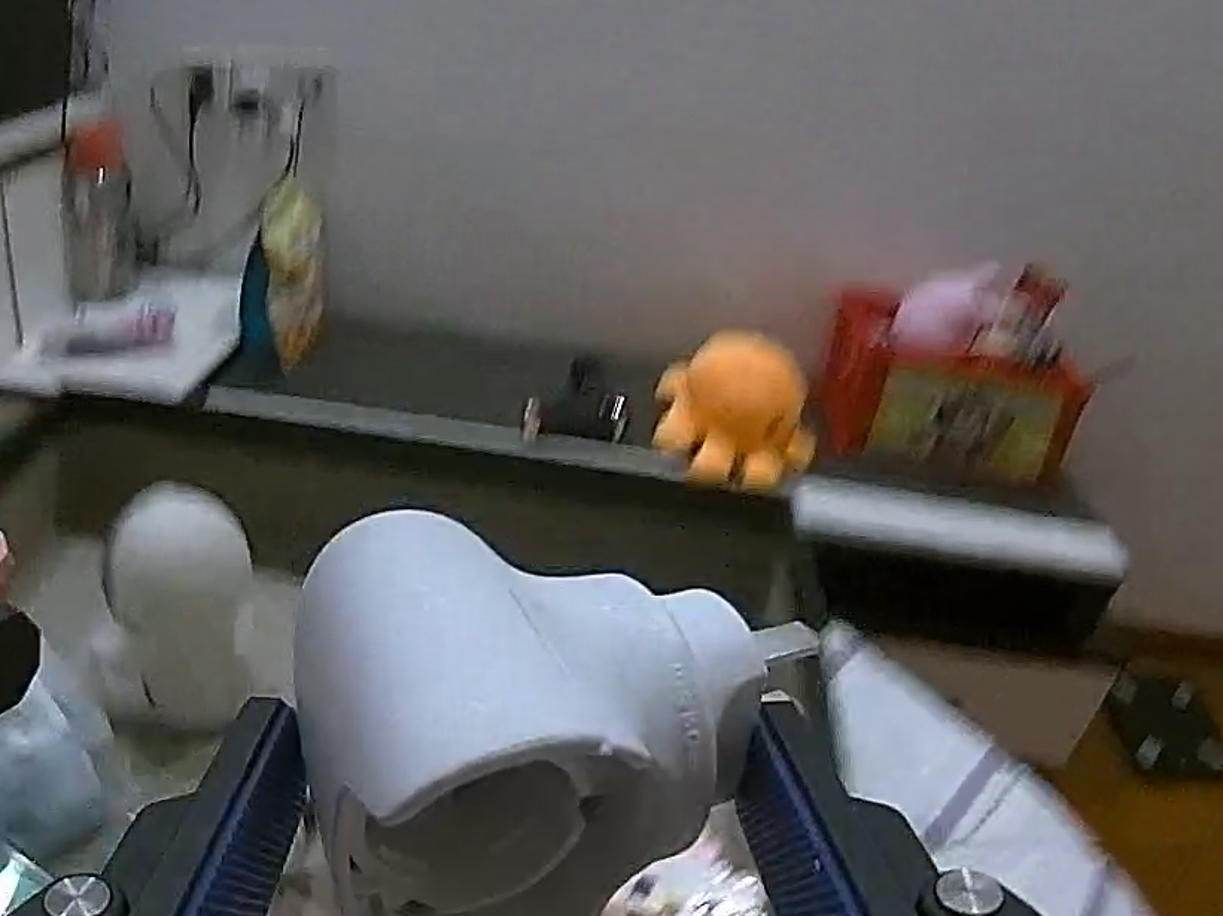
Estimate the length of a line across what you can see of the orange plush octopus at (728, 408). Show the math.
Actual span ≈ 16.4 cm
Edges: (662, 403), (800, 414)
Apparent span = sqrt((800 - 662)^2 + (414 - 403)^2) = 138 px
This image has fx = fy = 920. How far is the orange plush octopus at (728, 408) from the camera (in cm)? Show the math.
Depth = focal length * actual span / apparent span = 920 * 16.4 / 138 = 109.3 cm
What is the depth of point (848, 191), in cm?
114.7
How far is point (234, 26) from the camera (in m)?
1.144
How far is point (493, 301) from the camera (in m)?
1.306
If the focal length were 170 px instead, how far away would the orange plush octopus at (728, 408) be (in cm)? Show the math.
Depth = focal length * actual span / apparent span = 170 * 16.4 / 138 = 20.2 cm
